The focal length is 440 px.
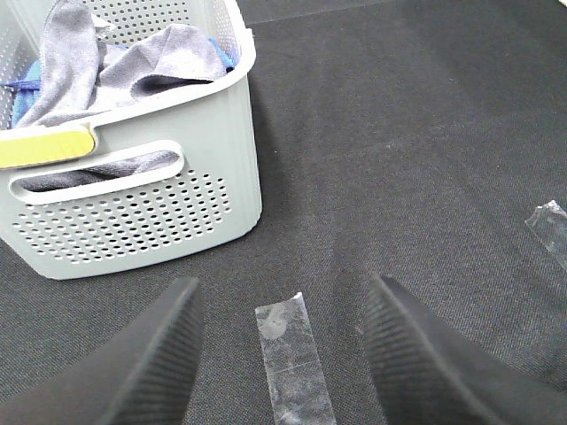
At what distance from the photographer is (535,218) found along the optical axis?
1.416 ft

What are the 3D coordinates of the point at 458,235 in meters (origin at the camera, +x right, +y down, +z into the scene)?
(0.170, 0.041, 0.424)

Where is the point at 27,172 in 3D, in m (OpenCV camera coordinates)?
(-0.171, -0.014, 0.298)

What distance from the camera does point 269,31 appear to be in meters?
0.694

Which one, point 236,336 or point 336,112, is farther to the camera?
point 336,112

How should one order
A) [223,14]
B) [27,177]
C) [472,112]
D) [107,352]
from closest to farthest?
[107,352]
[27,177]
[223,14]
[472,112]

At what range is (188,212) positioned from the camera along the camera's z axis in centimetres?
37.6

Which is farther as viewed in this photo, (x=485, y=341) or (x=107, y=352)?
(x=485, y=341)

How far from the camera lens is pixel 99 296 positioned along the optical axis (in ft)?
1.338

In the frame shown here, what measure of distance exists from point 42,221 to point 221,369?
18.3cm

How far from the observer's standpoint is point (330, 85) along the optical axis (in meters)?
0.592

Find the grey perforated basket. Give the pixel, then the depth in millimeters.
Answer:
(142, 207), 354 millimeters

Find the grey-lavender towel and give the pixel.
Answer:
[133, 66]

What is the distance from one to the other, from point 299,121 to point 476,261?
0.262 meters

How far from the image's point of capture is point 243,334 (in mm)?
375

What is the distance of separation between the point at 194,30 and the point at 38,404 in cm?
48.2

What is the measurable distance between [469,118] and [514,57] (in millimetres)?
150

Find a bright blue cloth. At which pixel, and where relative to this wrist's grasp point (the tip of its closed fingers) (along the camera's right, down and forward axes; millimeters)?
(27,75), offset (-283, -162, 369)

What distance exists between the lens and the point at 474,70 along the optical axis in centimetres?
59.2

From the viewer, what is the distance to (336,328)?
373 mm
